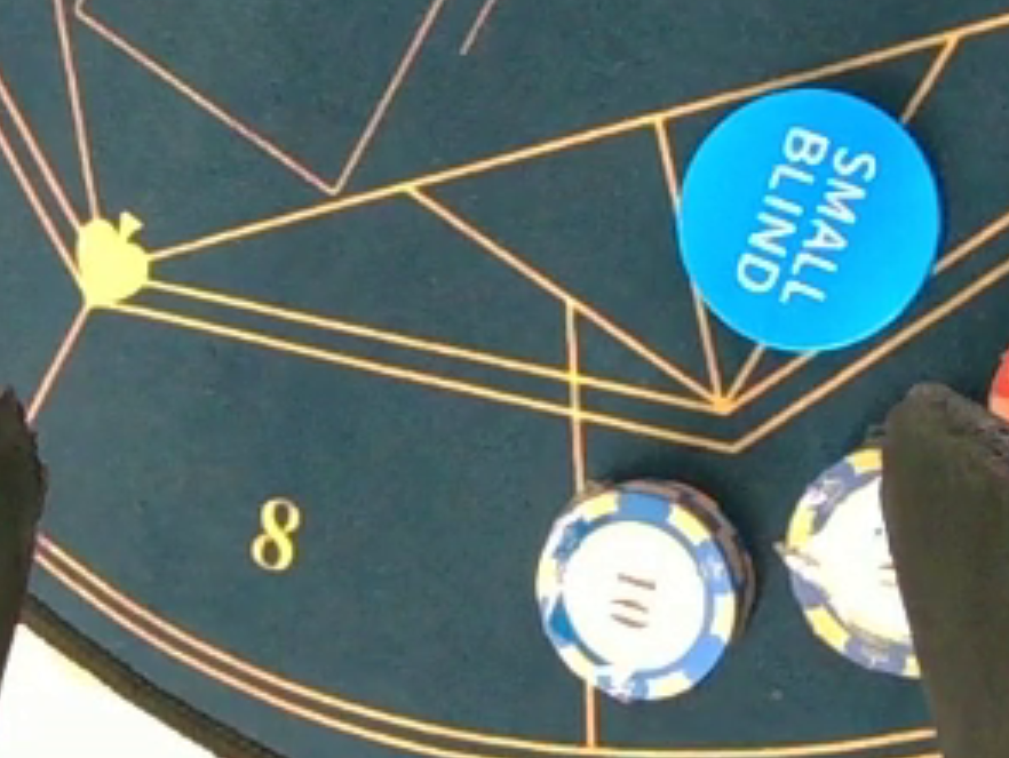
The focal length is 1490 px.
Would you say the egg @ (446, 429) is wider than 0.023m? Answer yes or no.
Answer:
not in frame
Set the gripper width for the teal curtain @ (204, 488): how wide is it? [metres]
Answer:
not in frame
